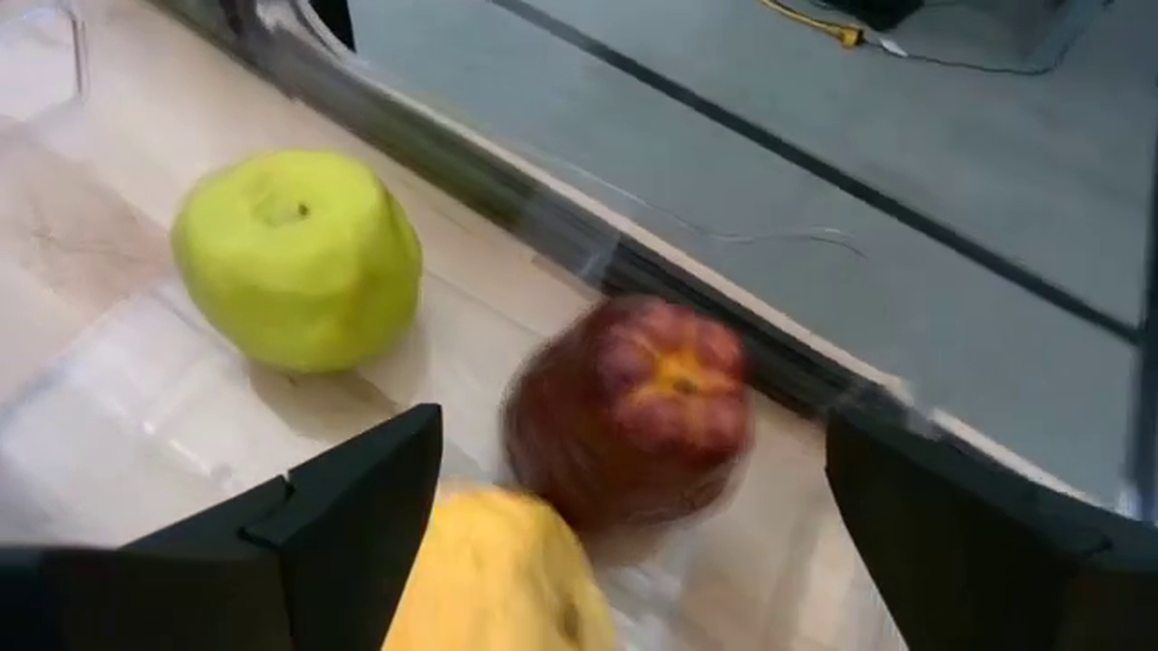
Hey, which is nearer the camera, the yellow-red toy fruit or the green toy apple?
yellow-red toy fruit
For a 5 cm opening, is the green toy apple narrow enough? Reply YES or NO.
NO.
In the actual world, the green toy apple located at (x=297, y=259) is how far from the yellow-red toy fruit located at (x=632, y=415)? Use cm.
10.8
